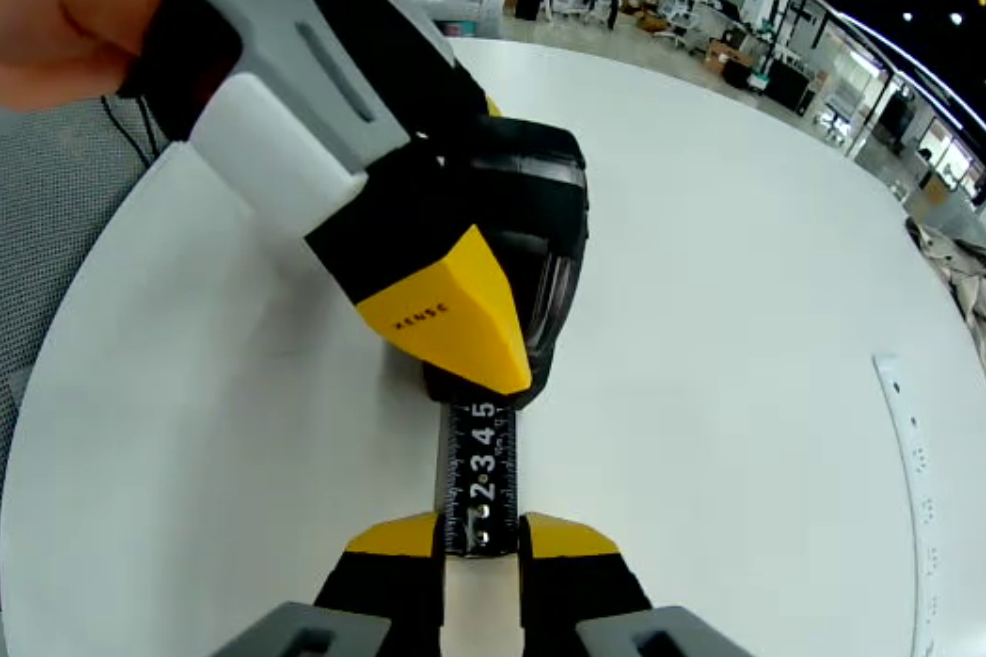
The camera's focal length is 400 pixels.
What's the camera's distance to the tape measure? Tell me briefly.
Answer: Looks like 12.1 cm.
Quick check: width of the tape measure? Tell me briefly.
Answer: 2.2 cm, roughly.
